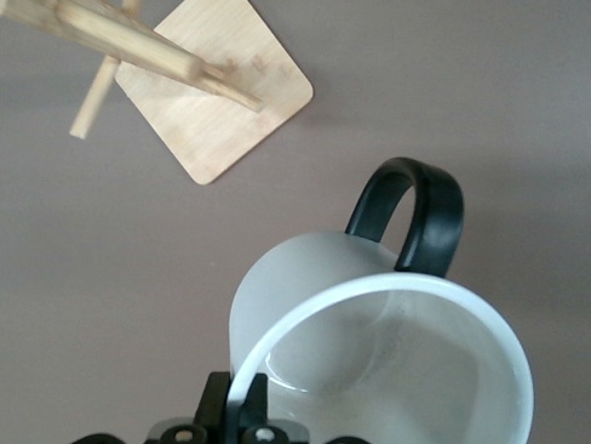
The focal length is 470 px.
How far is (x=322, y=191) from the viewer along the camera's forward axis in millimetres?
513

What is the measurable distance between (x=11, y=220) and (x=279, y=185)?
0.33 meters

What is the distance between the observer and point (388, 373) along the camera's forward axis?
8.09 inches

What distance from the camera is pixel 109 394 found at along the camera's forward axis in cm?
57.5

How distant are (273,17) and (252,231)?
225 millimetres

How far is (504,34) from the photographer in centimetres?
47.5

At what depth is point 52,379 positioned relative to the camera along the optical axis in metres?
0.58

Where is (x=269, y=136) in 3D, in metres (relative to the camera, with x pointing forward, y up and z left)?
(0.508, 0.091, 0.029)

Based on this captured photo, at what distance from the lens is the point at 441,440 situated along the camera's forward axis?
17.2cm

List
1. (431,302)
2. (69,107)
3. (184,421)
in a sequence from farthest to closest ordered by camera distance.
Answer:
1. (69,107)
2. (431,302)
3. (184,421)

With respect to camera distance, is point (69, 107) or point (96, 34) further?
point (69, 107)

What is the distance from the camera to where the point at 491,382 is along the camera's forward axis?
15.8 centimetres

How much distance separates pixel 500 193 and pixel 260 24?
0.30 meters

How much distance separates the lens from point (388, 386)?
0.20m

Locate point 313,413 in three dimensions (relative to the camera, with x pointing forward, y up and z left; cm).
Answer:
(20.6, -8.5, -0.8)

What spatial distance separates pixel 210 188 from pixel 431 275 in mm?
415

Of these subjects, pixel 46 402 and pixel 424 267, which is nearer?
pixel 424 267

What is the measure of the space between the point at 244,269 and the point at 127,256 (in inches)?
5.53

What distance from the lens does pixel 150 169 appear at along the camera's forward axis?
1.722 feet

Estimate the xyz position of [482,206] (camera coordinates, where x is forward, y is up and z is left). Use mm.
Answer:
(503, 15, -194)

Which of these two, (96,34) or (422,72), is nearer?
(96,34)

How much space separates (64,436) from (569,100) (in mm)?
710

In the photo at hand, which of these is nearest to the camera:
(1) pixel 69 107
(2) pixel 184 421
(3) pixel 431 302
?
(2) pixel 184 421
